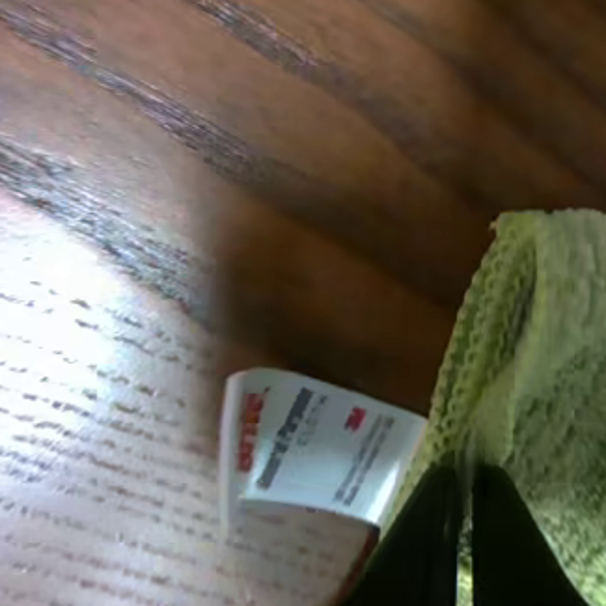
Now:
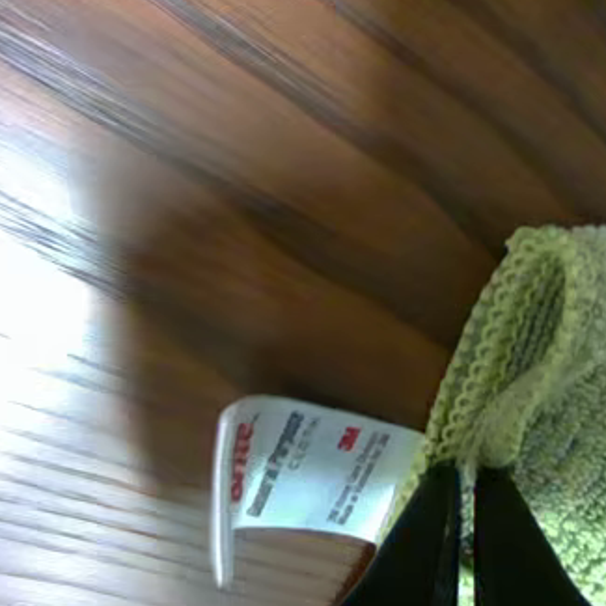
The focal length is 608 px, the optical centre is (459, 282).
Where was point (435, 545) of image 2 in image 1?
on the gripper
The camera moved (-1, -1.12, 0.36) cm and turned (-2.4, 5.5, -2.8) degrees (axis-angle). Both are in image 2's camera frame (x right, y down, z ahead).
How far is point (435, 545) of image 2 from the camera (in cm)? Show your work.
Same point in image 1: it moves with the camera, so can't triangulate
Depth: about 7.0 cm
